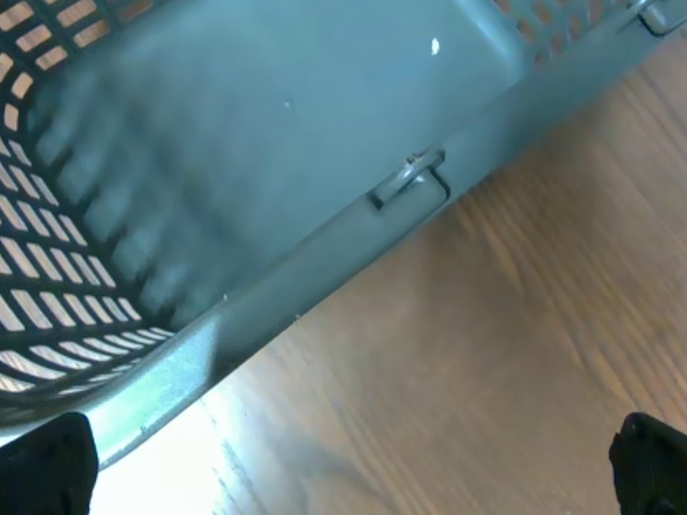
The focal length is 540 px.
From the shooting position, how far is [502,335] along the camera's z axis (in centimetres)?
42.8

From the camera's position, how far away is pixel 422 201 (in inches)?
5.98

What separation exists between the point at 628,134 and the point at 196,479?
1.502 ft

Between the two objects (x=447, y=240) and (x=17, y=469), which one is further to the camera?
(x=447, y=240)

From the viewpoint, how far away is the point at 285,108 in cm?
44.6

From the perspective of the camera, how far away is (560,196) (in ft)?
1.488

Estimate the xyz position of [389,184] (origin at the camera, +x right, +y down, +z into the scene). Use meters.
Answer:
(0.013, -0.020, 0.151)

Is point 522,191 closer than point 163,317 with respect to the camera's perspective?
No

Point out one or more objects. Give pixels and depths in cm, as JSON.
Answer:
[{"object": "basket", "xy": [282, 125], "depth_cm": 44.4}]

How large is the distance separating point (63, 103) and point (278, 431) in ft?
1.022

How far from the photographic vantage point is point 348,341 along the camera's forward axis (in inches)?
16.45

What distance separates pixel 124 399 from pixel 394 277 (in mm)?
313

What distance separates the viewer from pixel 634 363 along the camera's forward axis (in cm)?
43.3

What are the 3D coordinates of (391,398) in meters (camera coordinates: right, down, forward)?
(0.037, 0.108, 0.413)

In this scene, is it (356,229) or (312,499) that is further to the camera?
(312,499)

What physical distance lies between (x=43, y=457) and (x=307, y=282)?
0.257 ft

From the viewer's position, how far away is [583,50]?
0.551 ft

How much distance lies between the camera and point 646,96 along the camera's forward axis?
479 mm
